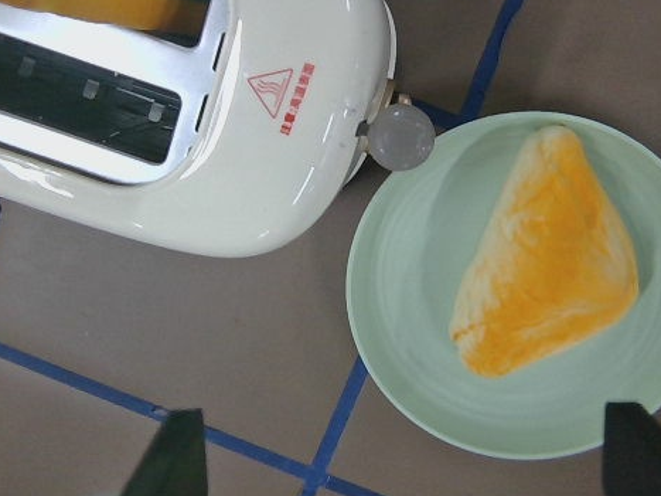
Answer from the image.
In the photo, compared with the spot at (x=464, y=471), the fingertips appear higher.
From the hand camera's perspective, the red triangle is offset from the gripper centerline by 0.082 m up.
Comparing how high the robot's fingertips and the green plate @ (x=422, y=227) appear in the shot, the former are lower.
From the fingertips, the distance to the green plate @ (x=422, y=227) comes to 0.221 m.
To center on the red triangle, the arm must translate left.
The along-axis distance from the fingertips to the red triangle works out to 0.068 m.
